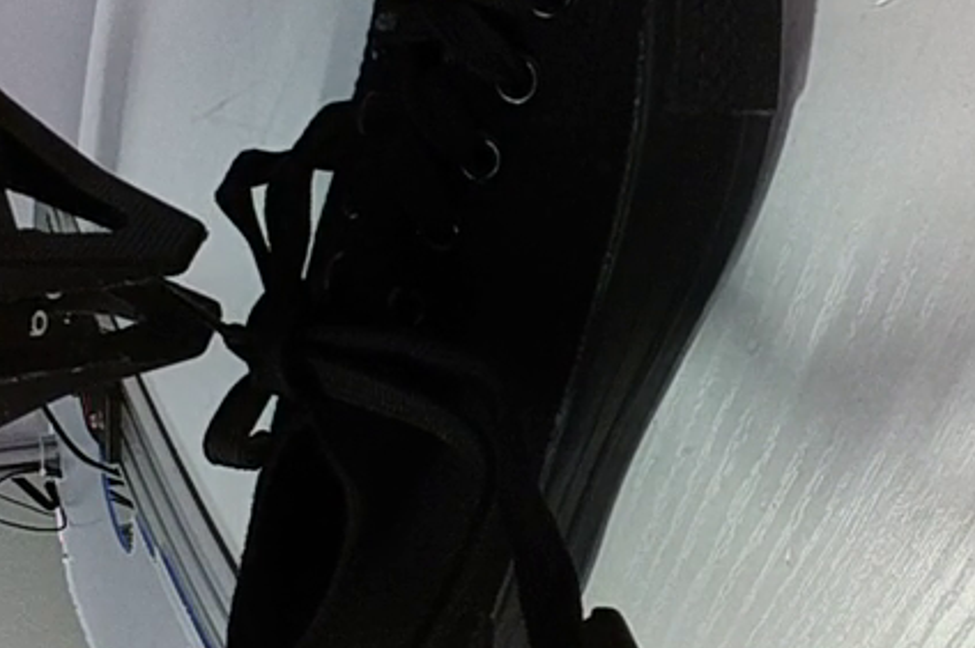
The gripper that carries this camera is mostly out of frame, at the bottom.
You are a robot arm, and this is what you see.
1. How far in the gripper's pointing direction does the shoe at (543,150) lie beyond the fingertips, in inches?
2.6 in
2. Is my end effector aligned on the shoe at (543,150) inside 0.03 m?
No
